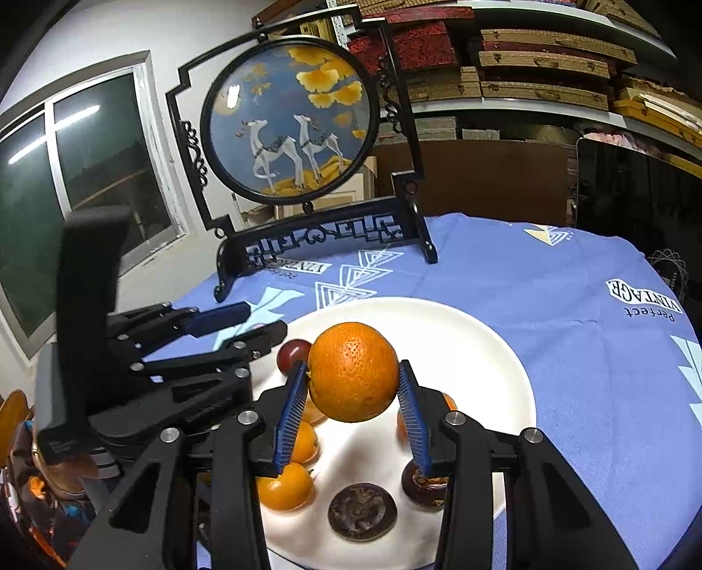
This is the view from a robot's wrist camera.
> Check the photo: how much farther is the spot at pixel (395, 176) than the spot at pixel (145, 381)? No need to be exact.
Approximately 31 cm
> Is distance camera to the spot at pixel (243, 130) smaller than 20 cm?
Nope
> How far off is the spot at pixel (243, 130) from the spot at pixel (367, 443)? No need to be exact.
Approximately 47 cm
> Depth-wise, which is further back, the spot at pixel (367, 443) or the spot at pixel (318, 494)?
The spot at pixel (367, 443)
